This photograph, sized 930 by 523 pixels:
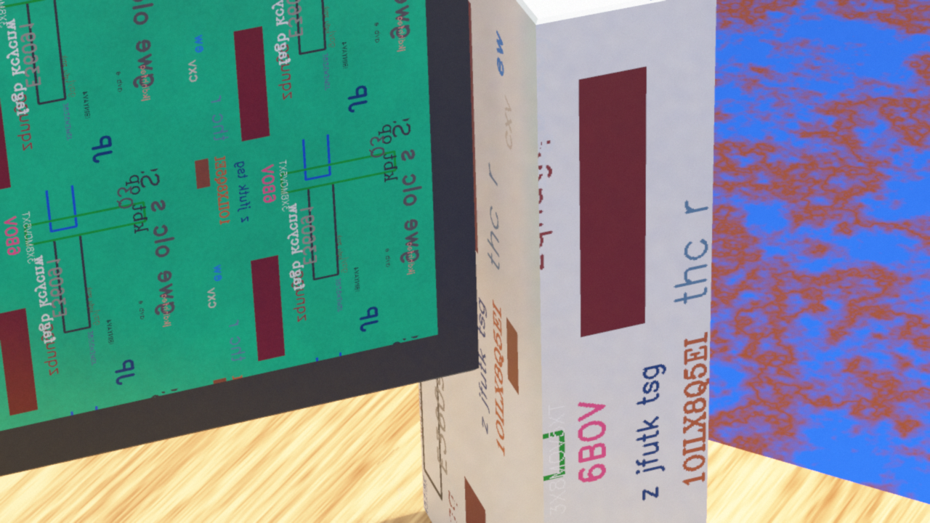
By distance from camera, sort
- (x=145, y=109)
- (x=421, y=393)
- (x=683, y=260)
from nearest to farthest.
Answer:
(x=145, y=109)
(x=683, y=260)
(x=421, y=393)

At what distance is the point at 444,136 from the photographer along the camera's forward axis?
616mm

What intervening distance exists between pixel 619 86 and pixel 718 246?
196.4cm

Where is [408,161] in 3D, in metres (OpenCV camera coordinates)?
(-0.011, -0.020, 0.616)

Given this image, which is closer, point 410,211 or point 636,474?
point 410,211

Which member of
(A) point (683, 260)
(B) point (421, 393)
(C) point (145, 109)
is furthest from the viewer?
(B) point (421, 393)

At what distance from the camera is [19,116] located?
0.581 m

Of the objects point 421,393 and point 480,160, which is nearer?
point 480,160

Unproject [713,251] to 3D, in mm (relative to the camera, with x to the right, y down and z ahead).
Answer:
(206, -8, 2559)

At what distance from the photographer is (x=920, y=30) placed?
113.37 inches

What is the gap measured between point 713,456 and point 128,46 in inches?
9.75

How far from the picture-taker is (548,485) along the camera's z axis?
0.656 m

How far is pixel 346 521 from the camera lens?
0.756 metres

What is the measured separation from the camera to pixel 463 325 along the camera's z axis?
2.104ft

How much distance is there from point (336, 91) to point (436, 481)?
0.540 ft

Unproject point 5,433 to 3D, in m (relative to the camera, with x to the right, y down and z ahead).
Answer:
(-0.092, 0.034, 0.616)

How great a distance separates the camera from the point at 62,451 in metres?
0.622

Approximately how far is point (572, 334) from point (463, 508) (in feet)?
0.321

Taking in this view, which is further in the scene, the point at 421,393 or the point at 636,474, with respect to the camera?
the point at 421,393

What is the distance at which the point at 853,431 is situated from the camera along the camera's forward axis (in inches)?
91.99

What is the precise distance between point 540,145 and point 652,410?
0.243ft

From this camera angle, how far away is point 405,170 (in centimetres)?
61.7

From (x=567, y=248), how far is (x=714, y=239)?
1.959 m
